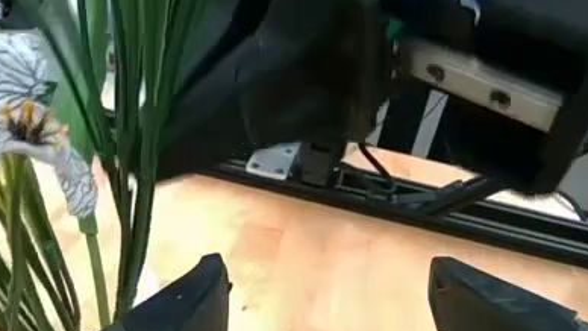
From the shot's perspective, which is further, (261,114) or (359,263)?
(359,263)

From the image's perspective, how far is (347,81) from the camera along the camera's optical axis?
150mm

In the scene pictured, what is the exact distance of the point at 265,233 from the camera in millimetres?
528

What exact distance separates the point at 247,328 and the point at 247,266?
3.08 inches

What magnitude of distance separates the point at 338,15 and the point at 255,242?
0.399m

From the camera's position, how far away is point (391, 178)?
60.4cm

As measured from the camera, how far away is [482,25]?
0.425 feet

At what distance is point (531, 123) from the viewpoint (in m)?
0.133

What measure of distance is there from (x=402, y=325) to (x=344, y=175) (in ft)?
0.750

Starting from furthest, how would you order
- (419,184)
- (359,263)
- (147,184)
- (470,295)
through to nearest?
(419,184) → (359,263) → (147,184) → (470,295)

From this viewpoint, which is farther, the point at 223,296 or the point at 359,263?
the point at 359,263

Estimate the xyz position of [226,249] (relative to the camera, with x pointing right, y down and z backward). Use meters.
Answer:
(-0.069, 0.086, -0.496)

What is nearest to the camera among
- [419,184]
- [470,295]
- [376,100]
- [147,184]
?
[470,295]

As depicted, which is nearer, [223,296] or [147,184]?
[223,296]

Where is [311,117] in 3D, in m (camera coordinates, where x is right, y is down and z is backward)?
(0.006, -0.015, -0.162)

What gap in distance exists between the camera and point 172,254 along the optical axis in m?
0.477

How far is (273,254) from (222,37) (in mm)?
372

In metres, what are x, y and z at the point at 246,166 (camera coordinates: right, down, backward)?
(-0.059, 0.002, -0.613)

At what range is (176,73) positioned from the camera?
0.137 m

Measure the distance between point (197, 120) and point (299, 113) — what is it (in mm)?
37

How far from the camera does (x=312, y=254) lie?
0.510m

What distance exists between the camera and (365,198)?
59.1 cm

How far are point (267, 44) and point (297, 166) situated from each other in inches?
18.97
